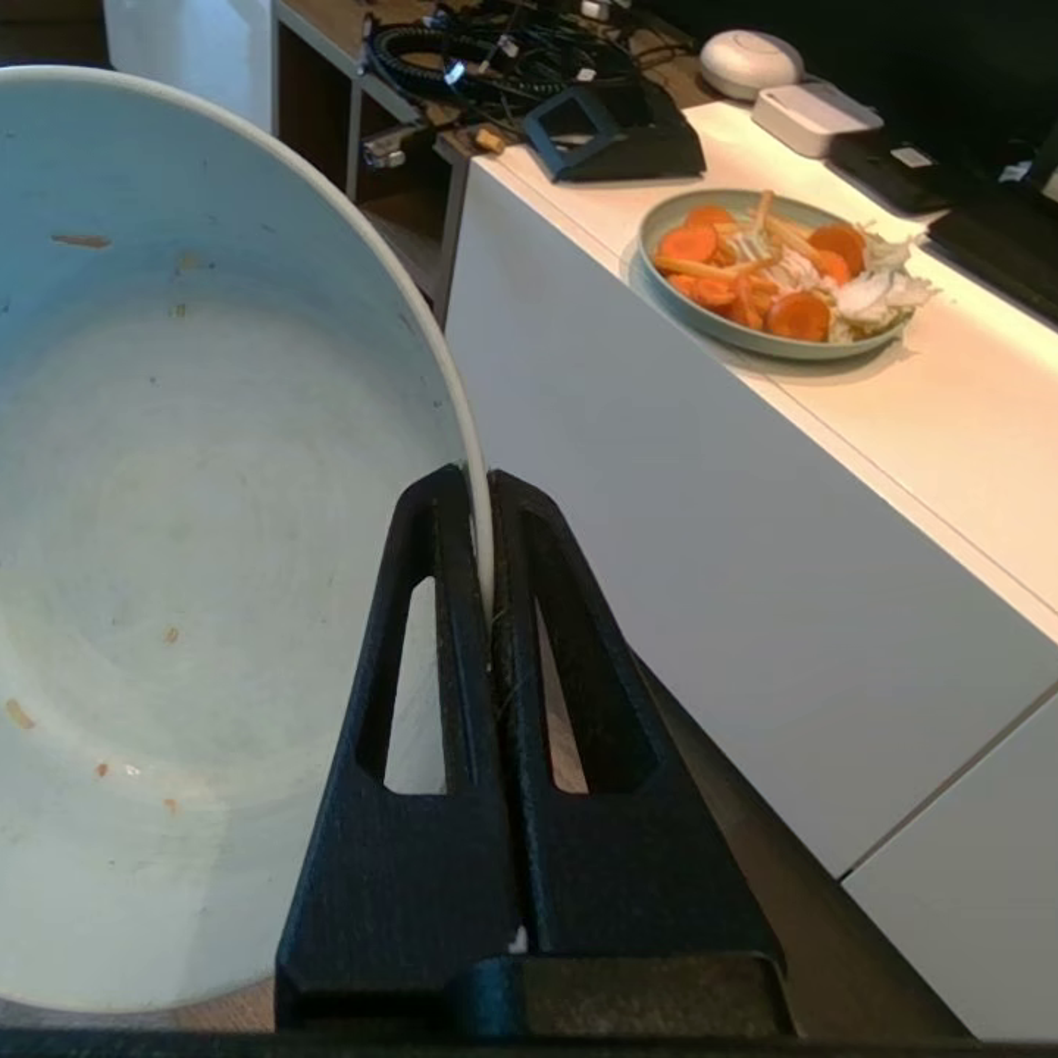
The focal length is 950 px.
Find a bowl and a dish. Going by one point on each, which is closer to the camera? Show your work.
Bowl: pixel (667, 215), depth ~ 71.9 cm
Dish: pixel (830, 299), depth ~ 65.0 cm
Depths: 65.0 < 71.9
Answer: dish
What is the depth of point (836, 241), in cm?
68.0
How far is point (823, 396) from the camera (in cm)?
62.5
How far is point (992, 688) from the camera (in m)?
0.550
